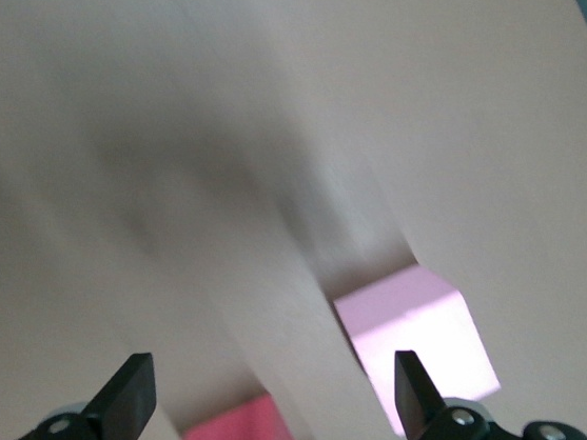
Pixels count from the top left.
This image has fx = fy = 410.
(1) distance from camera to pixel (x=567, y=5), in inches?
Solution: 9.8 inches
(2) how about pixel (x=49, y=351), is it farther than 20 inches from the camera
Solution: no
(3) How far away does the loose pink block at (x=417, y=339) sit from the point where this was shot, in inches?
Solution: 7.9 inches
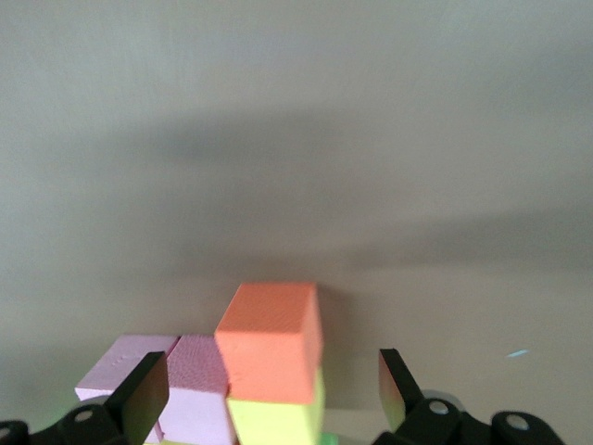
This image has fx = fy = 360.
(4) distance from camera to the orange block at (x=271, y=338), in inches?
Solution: 8.8 inches
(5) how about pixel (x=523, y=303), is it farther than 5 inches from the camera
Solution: yes
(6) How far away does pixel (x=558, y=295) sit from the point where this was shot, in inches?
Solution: 9.7 inches
